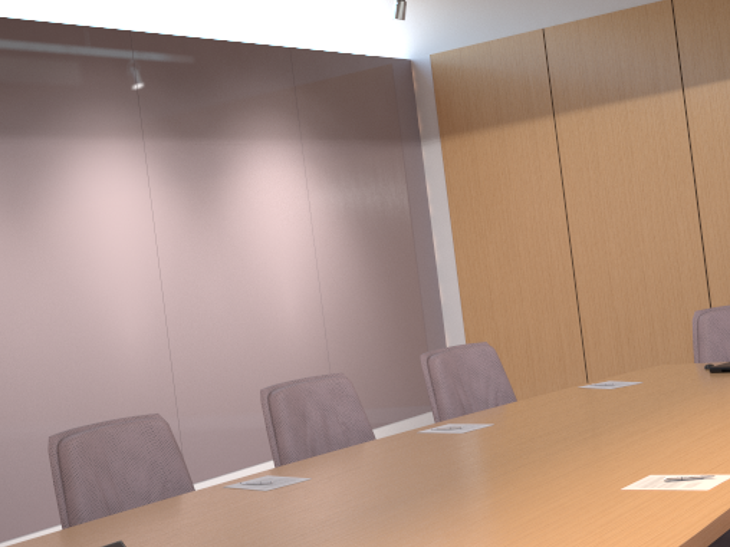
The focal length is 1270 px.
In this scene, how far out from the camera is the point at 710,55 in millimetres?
9047

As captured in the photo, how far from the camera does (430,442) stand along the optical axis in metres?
4.29

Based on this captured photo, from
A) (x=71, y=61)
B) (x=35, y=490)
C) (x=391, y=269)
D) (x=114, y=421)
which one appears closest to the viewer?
(x=114, y=421)

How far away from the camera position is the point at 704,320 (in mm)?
6117

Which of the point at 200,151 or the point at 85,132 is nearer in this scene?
the point at 85,132

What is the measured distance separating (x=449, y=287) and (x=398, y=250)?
630mm

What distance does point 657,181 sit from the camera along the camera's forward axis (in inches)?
369

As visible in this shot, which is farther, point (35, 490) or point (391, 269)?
point (391, 269)

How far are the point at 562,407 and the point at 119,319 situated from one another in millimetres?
3832

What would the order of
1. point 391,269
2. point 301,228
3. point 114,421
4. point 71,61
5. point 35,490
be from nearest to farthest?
point 114,421
point 35,490
point 71,61
point 301,228
point 391,269

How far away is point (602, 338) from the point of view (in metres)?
9.75

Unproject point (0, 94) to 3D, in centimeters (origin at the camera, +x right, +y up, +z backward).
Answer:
(-206, 102, -733)

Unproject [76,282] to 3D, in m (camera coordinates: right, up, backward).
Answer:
(-1.69, -0.05, -7.63)

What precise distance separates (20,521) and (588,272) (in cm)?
467

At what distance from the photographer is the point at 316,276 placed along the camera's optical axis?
9384mm

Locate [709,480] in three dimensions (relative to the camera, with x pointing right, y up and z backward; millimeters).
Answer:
(830, -499, -3038)

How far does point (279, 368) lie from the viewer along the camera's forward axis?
8.97 meters

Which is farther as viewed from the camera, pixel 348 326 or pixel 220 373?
pixel 348 326

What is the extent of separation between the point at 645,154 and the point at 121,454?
6047 mm

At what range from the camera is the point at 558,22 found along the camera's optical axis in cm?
977

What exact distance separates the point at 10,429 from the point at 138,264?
1.36 meters

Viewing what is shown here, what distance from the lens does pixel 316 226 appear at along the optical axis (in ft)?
31.0

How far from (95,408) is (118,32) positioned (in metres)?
2.35
